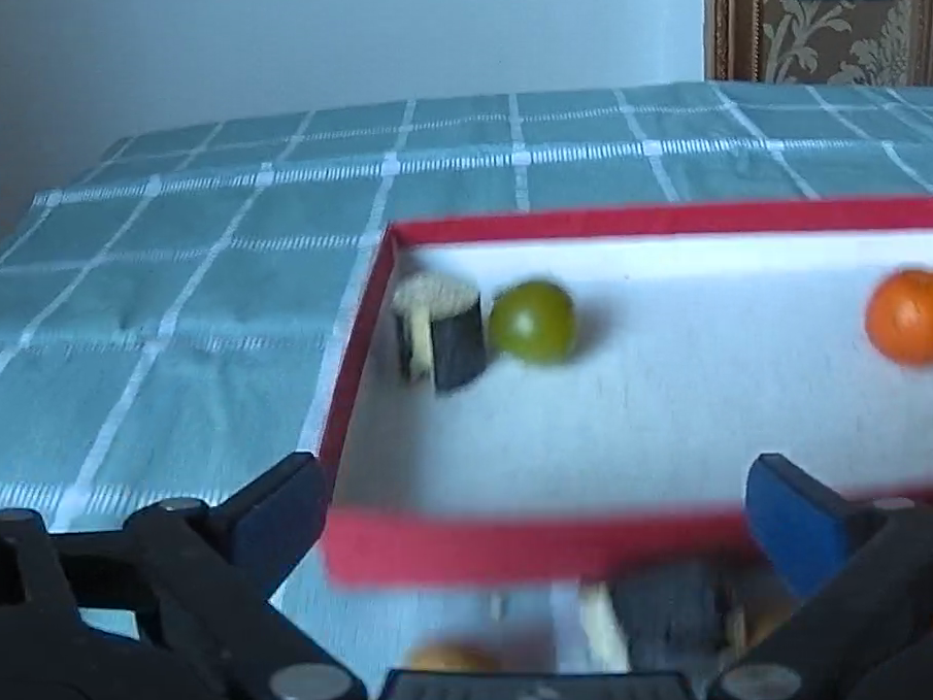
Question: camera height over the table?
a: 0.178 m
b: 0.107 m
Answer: a

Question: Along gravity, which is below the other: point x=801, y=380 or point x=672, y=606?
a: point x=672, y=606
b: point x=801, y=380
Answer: b

